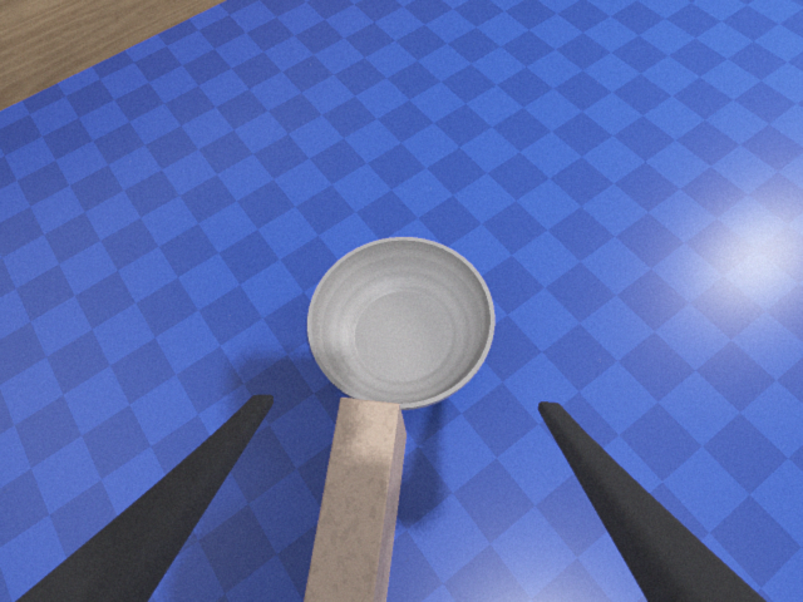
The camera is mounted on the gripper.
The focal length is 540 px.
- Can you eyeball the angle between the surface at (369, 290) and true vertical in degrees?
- 58°
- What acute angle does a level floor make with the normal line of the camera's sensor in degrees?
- 64°
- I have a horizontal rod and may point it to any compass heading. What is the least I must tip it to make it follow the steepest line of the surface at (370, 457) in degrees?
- 0°
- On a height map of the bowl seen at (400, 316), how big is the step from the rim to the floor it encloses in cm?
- 2.7 cm
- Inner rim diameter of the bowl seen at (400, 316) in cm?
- 10.2 cm
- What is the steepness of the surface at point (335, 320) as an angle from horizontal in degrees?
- 40°
